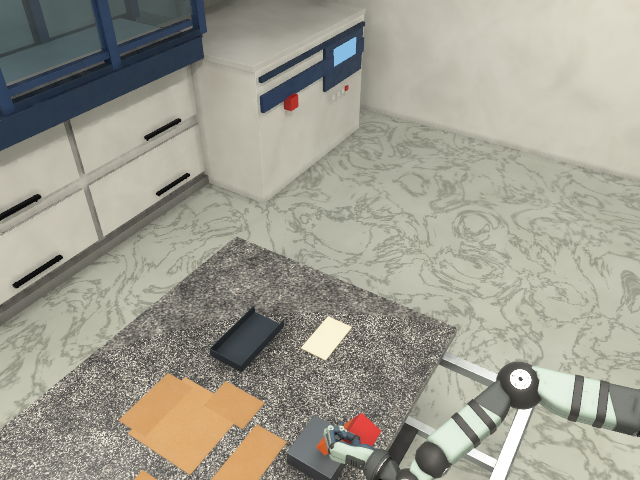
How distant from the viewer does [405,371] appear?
1.670 m

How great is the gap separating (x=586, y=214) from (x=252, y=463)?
2.897 m

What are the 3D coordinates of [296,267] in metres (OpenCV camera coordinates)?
(-0.085, 0.099, 2.038)

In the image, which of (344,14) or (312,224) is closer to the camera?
(312,224)

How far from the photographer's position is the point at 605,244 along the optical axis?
3.312 metres

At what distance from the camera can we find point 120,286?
3.014m

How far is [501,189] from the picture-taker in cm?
377.5

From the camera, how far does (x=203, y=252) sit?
3242 mm

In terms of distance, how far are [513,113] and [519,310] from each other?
1.780 metres

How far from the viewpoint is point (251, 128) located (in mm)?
3340

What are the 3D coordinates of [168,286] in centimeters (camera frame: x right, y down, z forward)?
(-80.6, 24.7, 301.5)

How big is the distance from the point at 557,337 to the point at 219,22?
276.1 cm

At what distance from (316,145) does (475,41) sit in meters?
1.322

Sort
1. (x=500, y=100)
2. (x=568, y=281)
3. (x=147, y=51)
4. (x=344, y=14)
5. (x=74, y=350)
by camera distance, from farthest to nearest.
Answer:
(x=500, y=100)
(x=344, y=14)
(x=568, y=281)
(x=147, y=51)
(x=74, y=350)

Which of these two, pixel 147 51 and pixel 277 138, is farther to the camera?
pixel 277 138

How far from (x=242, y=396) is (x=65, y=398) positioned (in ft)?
1.629

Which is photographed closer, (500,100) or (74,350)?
(74,350)

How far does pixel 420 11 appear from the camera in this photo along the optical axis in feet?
13.278

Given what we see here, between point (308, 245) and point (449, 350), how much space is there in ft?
3.421

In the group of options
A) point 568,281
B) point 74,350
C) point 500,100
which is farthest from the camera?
point 500,100

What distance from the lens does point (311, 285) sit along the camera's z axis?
1.963 metres

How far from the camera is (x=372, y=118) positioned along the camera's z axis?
4.606 m

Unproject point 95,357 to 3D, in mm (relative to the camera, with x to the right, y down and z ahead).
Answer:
(-677, 354, 1708)
